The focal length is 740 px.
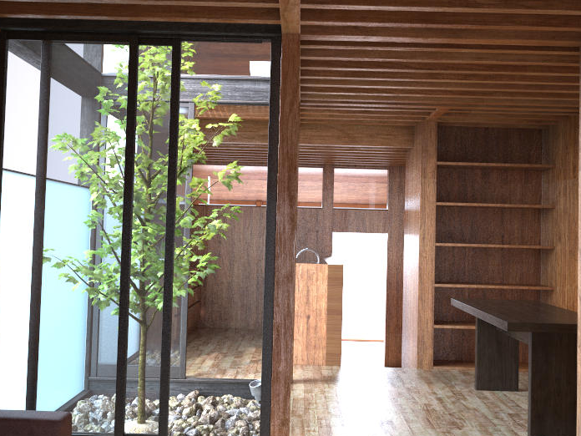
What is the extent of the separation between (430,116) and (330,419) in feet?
9.80

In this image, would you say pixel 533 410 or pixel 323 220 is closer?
pixel 533 410

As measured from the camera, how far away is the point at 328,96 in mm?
5904

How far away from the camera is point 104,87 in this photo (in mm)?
4043

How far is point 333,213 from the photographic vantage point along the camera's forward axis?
941 cm

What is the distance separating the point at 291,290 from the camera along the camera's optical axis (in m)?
3.97

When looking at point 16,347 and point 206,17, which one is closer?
point 206,17

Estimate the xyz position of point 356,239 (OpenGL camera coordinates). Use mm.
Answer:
(1040, -331, -11605)

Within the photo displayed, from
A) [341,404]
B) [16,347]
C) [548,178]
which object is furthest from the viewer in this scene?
[548,178]

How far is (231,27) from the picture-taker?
4004 mm

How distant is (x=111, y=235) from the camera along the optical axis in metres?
4.02

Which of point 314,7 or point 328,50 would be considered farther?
point 328,50

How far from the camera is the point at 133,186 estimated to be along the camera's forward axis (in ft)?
13.4

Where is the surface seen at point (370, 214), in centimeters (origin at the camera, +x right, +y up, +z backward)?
(101, 5, -940)

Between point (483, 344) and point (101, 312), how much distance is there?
10.7 feet

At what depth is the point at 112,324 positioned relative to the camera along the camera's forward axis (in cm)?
401

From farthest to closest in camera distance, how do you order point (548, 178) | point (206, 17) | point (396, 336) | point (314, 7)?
point (396, 336), point (548, 178), point (206, 17), point (314, 7)

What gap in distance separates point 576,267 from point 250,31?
3810mm

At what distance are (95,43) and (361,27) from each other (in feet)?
4.80

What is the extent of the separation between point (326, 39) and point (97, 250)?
171 centimetres

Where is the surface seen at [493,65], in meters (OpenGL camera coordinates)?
(1.32, 0.99, -4.77)

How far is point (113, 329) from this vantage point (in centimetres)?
401

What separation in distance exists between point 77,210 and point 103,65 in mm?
804
